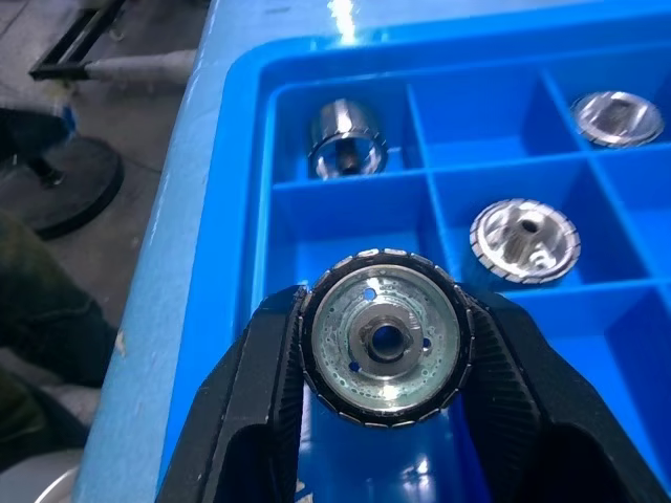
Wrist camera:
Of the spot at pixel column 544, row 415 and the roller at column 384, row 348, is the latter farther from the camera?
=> yep
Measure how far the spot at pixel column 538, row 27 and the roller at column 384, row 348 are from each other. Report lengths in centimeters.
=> 14.3 centimeters
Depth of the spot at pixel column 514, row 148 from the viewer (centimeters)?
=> 18.4 centimeters
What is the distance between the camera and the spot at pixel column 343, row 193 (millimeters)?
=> 146 millimeters
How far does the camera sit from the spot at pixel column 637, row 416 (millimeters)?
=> 125 millimeters
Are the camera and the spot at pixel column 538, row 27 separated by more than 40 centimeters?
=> nope
